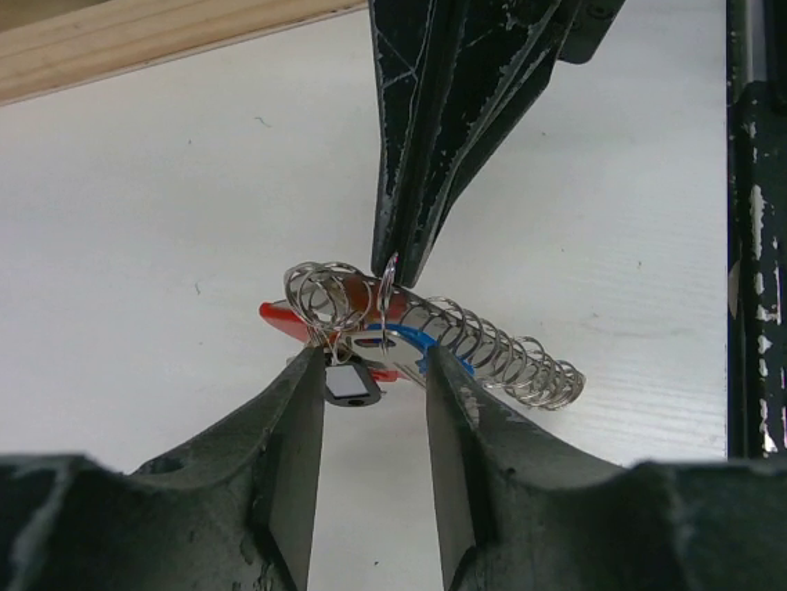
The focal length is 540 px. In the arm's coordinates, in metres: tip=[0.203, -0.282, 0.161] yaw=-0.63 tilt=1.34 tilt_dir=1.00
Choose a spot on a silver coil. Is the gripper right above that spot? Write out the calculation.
Silver coil: at (513, 364)
Where the gripper would land: (390, 379)
Error right in the image ≈ 0.039 m
Error up in the image ≈ 0.012 m
Image right, in the arm's axes = (cos(yaw), sin(yaw)) = (cos(-0.63), sin(-0.63)) = (0.808, -0.589)
Image up, in the arm's axes = (-sin(yaw), cos(yaw)) = (0.589, 0.808)
Move = error right * image right + error up * image up = 0.039 * (0.808, -0.589) + 0.012 * (0.589, 0.808) = (0.039, -0.013) m
Target = tip + move = (0.203, -0.282) + (0.039, -0.013) = (0.242, -0.295) m
Length of the move = sqrt(0.039^2 + (-0.013)^2) = 0.041 m
Lined up (within 0.02 m)? 0.041 >= 0.02, so no
